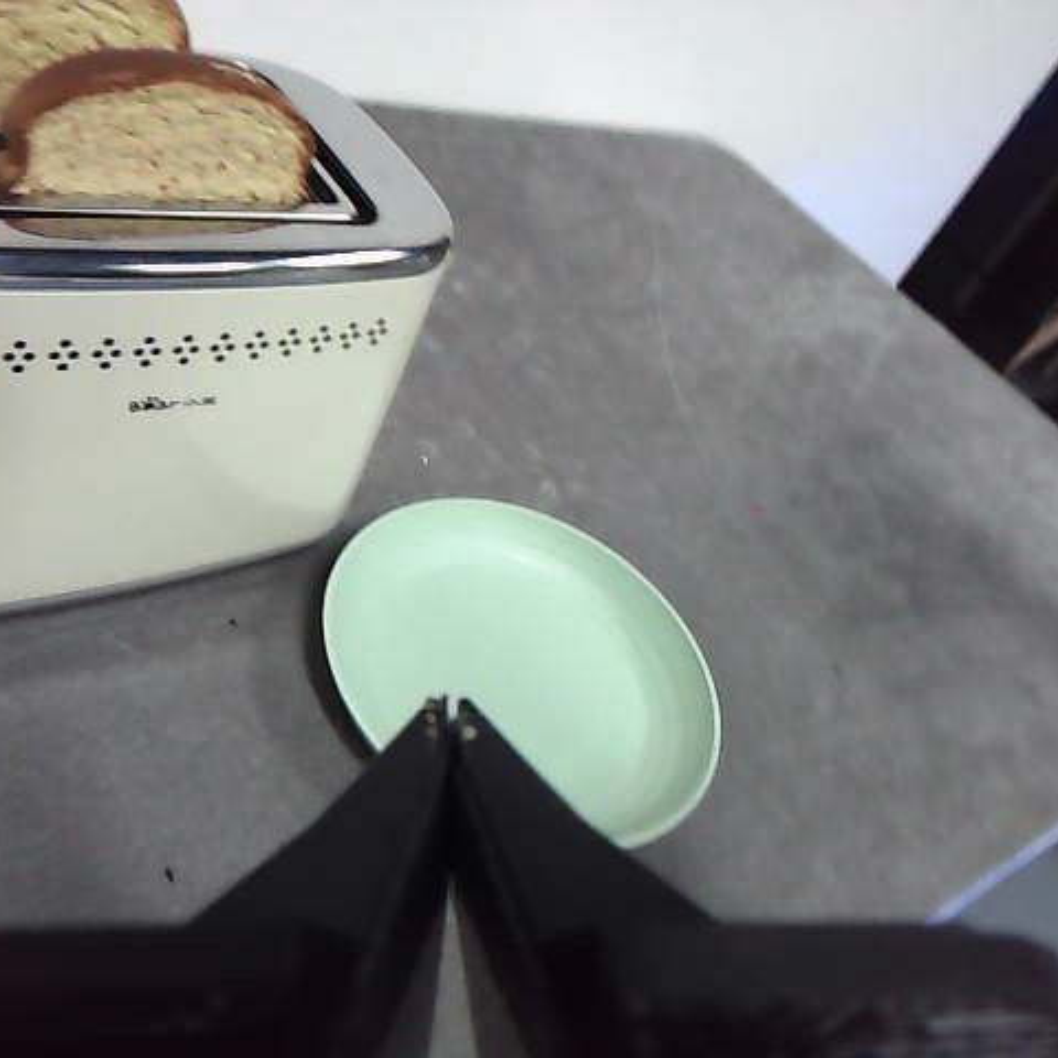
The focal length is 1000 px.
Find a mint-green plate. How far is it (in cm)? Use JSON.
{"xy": [525, 662], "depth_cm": 49.2}
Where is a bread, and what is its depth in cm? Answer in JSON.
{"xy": [25, 42], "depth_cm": 33.9}
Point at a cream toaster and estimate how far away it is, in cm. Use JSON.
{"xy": [60, 417], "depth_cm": 34.3}
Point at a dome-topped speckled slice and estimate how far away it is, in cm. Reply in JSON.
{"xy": [157, 139], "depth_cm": 31.8}
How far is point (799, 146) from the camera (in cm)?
129.1
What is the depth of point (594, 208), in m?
0.922
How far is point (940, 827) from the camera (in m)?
0.516
